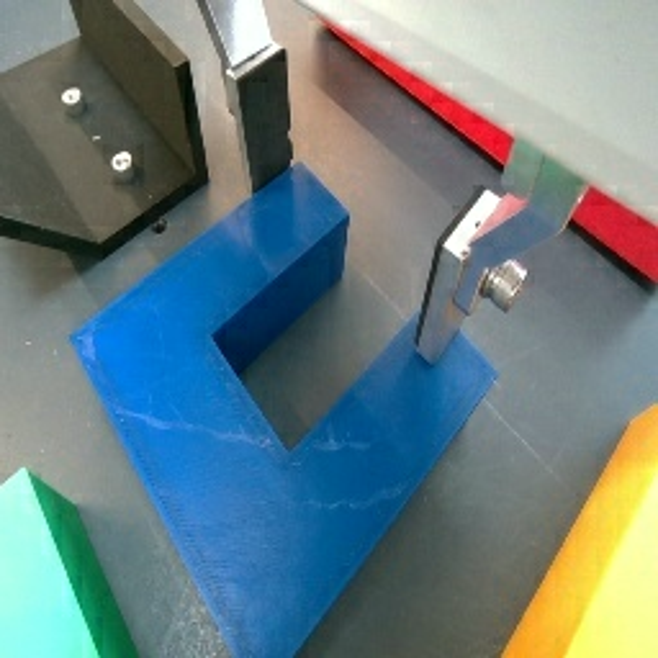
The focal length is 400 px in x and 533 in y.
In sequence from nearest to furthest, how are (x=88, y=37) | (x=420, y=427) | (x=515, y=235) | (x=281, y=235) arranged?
(x=515, y=235), (x=420, y=427), (x=281, y=235), (x=88, y=37)

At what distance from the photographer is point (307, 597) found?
0.332 feet

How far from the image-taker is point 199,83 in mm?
235

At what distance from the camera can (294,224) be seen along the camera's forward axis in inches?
6.02

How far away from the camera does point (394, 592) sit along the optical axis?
0.427ft

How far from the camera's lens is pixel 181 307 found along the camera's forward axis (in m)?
0.135

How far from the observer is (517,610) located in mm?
130

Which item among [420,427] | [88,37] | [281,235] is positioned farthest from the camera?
[88,37]

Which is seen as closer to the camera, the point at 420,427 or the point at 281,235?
the point at 420,427

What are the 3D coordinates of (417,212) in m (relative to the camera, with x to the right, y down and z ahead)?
(0.048, -0.044, 0.201)

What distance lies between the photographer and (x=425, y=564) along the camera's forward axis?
0.134m

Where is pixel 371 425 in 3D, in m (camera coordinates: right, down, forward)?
(0.015, 0.022, 0.121)

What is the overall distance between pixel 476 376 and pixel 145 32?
0.550 feet

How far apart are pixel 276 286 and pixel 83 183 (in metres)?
0.112

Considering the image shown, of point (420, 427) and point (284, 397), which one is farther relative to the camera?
point (284, 397)

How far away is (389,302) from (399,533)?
7.3 centimetres

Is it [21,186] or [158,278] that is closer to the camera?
[158,278]

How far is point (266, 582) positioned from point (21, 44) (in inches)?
11.05

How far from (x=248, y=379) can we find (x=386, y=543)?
0.069 metres

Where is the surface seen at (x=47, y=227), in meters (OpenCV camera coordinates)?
(-0.106, -0.029, 0.154)

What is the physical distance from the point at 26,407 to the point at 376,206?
16.2 cm

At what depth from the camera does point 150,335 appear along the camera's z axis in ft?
0.426

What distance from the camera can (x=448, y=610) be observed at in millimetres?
129
